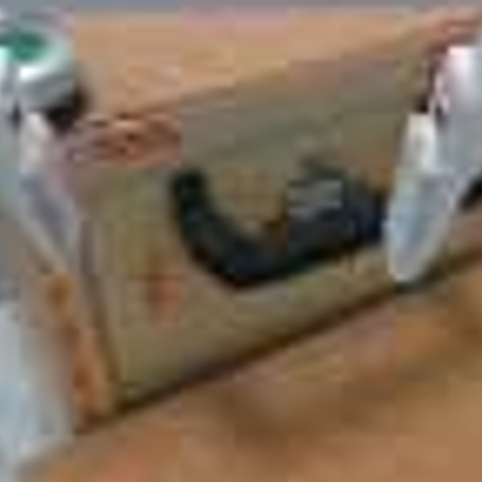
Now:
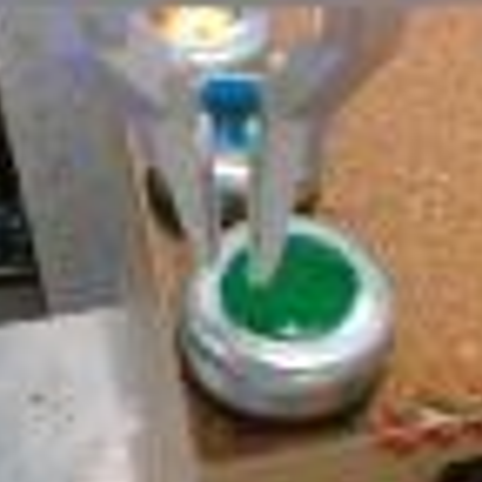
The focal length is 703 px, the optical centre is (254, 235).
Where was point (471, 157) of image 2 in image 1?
[160, 17]
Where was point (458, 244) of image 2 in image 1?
[147, 53]
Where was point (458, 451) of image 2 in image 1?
[163, 158]
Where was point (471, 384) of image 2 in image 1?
[148, 102]
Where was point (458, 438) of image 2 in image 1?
[154, 142]
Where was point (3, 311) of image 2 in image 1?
out of view
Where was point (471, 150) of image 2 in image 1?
[161, 14]
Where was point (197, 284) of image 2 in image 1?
out of view
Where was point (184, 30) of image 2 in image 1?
out of view
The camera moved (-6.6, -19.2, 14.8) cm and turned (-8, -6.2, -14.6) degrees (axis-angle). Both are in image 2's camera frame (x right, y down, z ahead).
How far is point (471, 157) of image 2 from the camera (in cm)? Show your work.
Match in image 1: (160, 17)
Lens distortion: small
Corrected for the turn = (160, 17) rotated by (8, 6.2, 14.6) degrees = (307, -102)
Disparity in y = -102 − 157 = -259 px
Pixels from centre = -102 − 235 = -337 px
Depth = (focal length × move down − pixels from centre × move ahead) / disparity = (703 × (-19.2) − (-337) × 14.8) / (-259) = (-13497.6 − (-4987.6)) / (-259) = -8510 / (-259) = 32.9 cm
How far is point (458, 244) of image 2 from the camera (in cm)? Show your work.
Match in image 1: (147, 53)
Lens distortion: small
Corrected for the turn = (147, 53) rotated by (8, 6.2, 14.6) degrees = (284, -66)
Disparity in y = -66 − 244 = -310 px
Pixels from centre = -66 − 235 = -301 px
Depth = (focal length × move down − pixels from centre × move ahead) / disparity = (703 × (-19.2) − (-301) × 14.8) / (-310) = (-13497.6 − (-4454.8)) / (-310) = -9042.8 / (-310) = 29.2 cm
